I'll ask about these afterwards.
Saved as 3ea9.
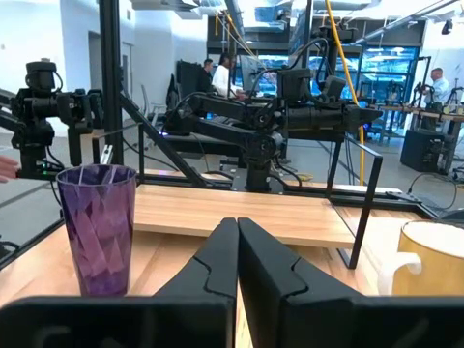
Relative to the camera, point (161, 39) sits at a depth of 4.90 m.
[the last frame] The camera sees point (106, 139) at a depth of 0.75 m.
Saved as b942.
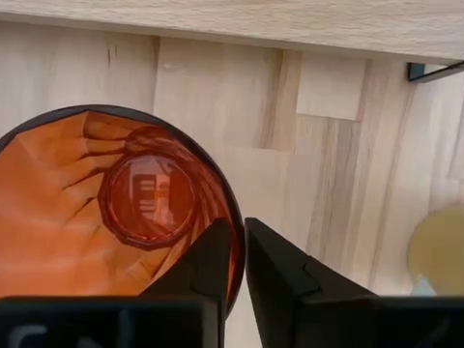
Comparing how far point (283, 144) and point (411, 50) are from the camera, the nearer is point (411, 50).
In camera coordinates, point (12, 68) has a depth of 0.19 m.
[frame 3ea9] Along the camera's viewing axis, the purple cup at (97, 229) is 0.33 m out.
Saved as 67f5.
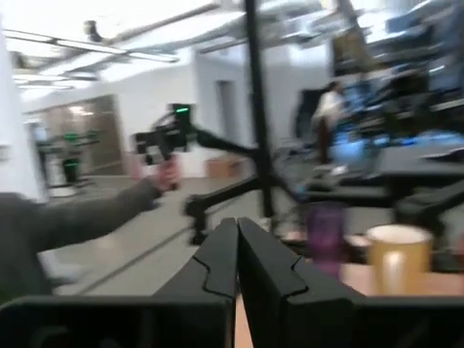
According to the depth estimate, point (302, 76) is 5.13 m from the camera.
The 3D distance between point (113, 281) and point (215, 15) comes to 4.30 m.
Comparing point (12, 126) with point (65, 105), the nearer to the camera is point (12, 126).
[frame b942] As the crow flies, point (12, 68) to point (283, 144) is 0.18 m.
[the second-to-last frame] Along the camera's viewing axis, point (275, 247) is 0.08 m out.
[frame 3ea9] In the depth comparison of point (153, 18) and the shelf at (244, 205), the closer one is the shelf at (244, 205).
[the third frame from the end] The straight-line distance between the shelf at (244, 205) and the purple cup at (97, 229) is 0.32 m.
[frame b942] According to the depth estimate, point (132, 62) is 0.19 m from the camera.
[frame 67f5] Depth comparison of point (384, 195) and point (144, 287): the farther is point (144, 287).
